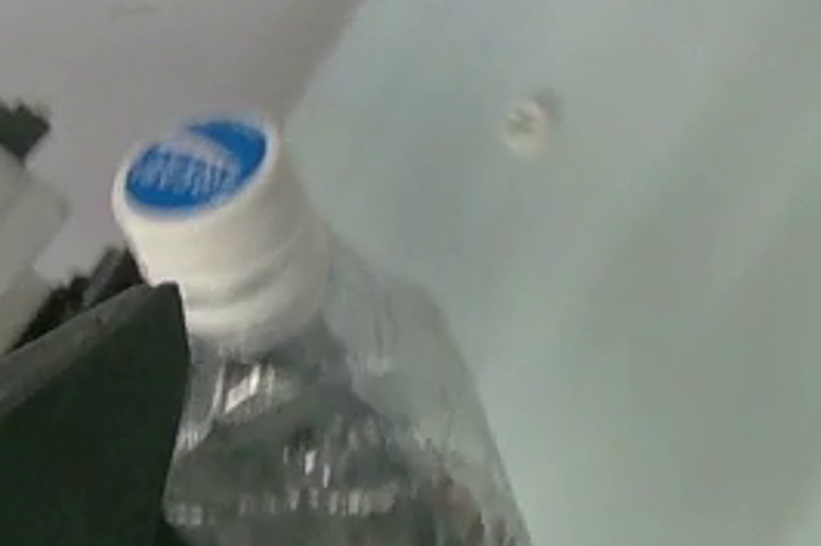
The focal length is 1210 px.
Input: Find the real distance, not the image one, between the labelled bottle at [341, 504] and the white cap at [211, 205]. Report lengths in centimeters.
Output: 7.3 cm
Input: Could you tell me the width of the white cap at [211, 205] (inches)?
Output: 1.2 in
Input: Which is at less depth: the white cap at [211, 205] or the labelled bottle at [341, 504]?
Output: the white cap
